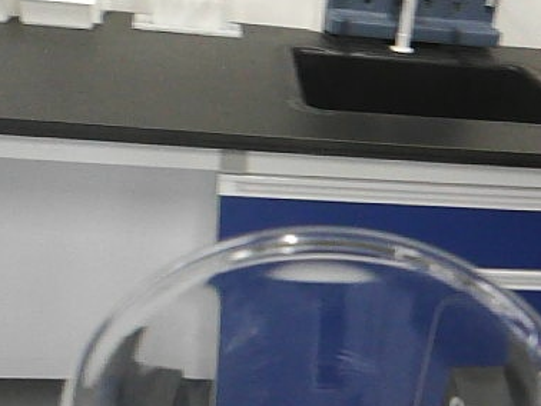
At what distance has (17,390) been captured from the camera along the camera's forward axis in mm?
1583

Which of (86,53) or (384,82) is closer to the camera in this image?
(86,53)

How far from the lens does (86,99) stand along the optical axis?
105.0 centimetres

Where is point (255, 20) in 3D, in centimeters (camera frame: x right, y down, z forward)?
(-3.3, -42.0, 165.5)

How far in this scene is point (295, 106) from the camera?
1110mm

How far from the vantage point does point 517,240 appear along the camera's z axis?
3.627 feet

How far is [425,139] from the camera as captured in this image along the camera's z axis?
3.397 feet

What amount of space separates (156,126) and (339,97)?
62.1 centimetres

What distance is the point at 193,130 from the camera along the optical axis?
0.982m

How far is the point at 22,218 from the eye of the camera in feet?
4.638

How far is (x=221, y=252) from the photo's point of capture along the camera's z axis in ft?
0.384

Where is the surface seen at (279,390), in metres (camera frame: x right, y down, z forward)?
(0.002, 0.032, 0.119)

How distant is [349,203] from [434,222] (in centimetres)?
13.9

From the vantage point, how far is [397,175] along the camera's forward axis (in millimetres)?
1042

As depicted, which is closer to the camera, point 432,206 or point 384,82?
point 432,206

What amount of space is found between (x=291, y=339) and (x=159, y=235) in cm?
135.7

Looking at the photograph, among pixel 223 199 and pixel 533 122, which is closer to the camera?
pixel 223 199

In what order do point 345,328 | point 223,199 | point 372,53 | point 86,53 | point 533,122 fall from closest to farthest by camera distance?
point 345,328
point 223,199
point 86,53
point 533,122
point 372,53

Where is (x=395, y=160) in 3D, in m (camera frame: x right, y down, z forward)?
(0.184, -0.062, 1.030)

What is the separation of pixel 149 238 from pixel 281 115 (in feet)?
1.671

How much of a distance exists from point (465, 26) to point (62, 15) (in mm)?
859

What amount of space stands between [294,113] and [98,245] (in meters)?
0.578

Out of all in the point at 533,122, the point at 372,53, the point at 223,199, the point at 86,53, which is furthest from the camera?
the point at 372,53
